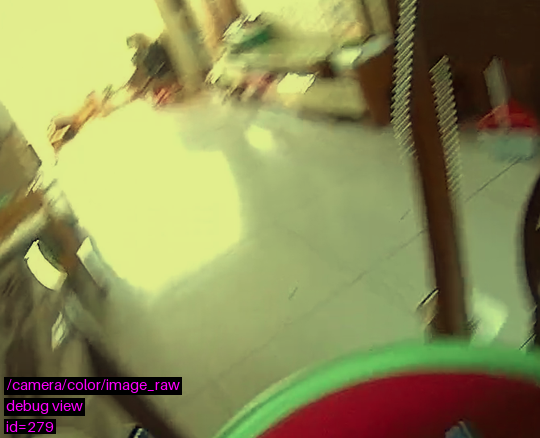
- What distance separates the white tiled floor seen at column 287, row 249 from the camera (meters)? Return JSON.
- {"value_m": 1.88}
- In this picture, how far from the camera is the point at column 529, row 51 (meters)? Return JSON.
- {"value_m": 0.33}
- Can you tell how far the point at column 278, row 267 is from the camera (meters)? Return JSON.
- {"value_m": 1.82}
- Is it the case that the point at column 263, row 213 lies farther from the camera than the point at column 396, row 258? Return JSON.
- {"value": true}
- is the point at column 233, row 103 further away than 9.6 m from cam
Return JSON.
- {"value": false}
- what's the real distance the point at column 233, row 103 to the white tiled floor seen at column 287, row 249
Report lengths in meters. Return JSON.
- {"value_m": 2.39}
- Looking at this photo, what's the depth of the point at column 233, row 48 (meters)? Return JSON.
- {"value_m": 3.69}
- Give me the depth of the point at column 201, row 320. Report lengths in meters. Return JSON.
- {"value_m": 1.74}
